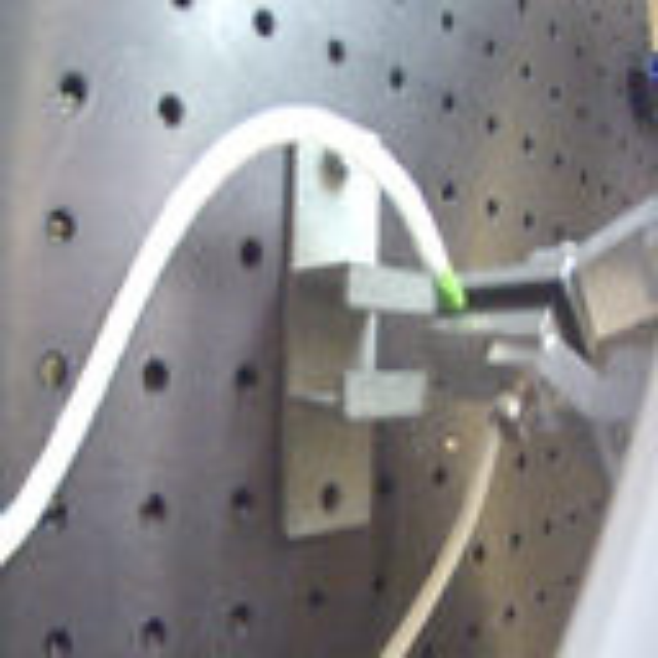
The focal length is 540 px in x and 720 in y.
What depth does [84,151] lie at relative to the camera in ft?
0.370

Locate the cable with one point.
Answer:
[156, 259]

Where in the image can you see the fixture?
(336,362)

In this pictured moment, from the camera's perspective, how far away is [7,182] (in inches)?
4.04

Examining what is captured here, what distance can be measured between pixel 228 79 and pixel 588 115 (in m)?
0.193

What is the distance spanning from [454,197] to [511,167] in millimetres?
37

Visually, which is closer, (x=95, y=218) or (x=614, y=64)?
(x=95, y=218)

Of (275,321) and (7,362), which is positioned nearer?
(7,362)

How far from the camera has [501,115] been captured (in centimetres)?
20.0

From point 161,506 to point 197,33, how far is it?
9.2cm

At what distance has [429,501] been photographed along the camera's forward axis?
178 mm

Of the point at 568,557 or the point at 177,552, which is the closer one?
the point at 177,552

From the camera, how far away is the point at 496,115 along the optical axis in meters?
0.198

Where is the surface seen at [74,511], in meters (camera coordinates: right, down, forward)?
(-0.060, 0.031, 0.112)

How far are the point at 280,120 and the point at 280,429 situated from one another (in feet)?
0.200

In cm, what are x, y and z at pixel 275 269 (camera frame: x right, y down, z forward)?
(-1.6, -1.3, 14.3)

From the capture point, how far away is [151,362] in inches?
5.54

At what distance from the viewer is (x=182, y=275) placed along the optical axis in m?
0.128

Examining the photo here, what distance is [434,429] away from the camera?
0.179 m
